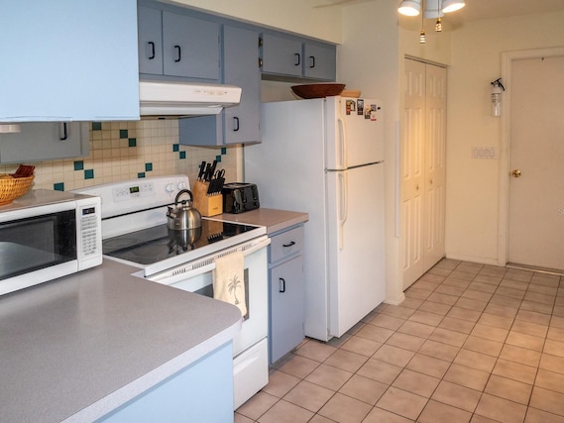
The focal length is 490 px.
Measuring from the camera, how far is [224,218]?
293cm

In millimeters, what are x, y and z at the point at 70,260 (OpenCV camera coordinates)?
(-778, 179, 1794)

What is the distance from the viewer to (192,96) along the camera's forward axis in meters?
2.28

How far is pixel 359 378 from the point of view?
9.10ft

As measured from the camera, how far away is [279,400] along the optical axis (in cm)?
258

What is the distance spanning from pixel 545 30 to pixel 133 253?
4.11 metres

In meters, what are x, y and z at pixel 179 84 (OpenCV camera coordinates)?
(-0.46, -0.57, 2.21)

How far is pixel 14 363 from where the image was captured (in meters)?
1.17

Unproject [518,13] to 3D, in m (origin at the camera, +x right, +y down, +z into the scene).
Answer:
(2.09, -1.75, 4.32)

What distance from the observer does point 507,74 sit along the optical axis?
456 cm

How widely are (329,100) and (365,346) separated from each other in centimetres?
158

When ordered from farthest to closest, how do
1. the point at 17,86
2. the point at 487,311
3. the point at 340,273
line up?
the point at 487,311 > the point at 340,273 > the point at 17,86

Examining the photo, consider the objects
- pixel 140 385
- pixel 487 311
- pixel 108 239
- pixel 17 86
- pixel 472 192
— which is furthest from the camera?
pixel 472 192

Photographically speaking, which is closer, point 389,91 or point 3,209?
point 3,209

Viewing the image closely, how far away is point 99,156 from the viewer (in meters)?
2.53

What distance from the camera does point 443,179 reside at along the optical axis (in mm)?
4965

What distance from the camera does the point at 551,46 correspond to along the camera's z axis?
4.34 m

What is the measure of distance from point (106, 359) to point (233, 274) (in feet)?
3.81

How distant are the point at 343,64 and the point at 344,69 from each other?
4cm

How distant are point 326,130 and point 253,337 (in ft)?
4.30

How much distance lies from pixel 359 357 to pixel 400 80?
6.70 ft

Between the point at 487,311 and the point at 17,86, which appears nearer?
the point at 17,86

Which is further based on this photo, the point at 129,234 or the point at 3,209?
the point at 129,234
